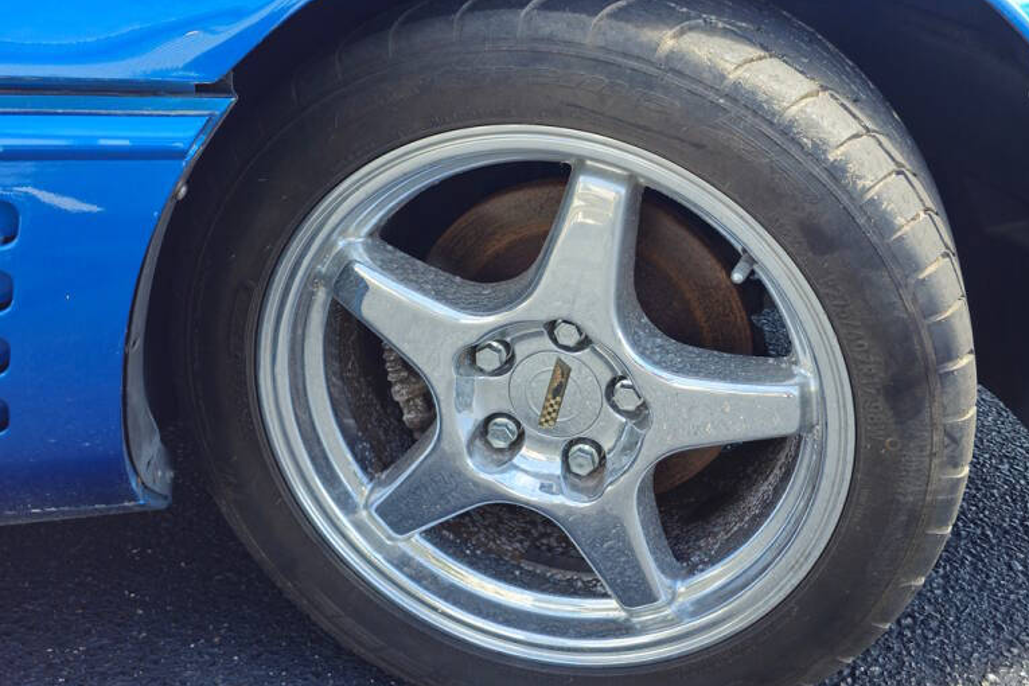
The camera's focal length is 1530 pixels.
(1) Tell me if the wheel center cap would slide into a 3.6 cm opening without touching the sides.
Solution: no
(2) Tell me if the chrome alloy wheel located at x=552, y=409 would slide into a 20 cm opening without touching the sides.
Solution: no
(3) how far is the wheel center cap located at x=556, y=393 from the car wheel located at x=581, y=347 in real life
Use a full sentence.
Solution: The real-world distance between the car wheel located at x=581, y=347 and the wheel center cap located at x=556, y=393 is approximately 4.0 cm.
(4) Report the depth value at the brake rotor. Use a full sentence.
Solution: The brake rotor lies at roughly 124.3 cm from the camera.
